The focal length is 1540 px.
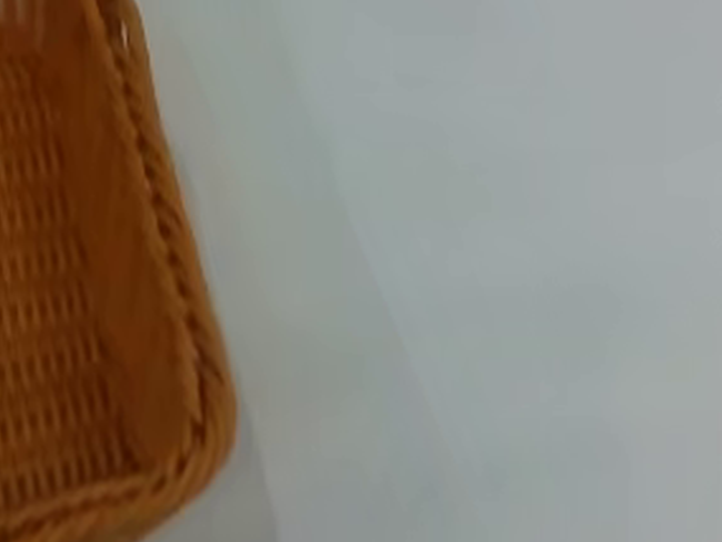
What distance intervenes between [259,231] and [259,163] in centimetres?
2.8

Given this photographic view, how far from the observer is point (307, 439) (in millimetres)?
467

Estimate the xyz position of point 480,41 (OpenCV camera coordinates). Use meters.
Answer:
(0.041, -0.080, 0.551)

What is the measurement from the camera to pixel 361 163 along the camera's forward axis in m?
0.523

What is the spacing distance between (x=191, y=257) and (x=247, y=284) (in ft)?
0.215

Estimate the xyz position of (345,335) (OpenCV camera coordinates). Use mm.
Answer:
(-5, 20, 487)

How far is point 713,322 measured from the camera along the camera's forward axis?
490 millimetres

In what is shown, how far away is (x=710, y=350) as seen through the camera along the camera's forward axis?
0.485 metres

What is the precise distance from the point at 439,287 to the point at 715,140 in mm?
106

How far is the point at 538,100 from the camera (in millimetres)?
537

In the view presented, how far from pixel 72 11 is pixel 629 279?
199 millimetres

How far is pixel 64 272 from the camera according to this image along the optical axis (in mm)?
497

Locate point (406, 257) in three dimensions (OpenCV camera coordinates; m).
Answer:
(0.015, -0.004, 0.503)

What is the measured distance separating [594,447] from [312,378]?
0.086 metres

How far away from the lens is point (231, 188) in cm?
51.7

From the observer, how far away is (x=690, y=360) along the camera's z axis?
48.3cm

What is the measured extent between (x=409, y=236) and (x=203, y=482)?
0.137 meters

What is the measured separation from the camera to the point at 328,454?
0.465 meters
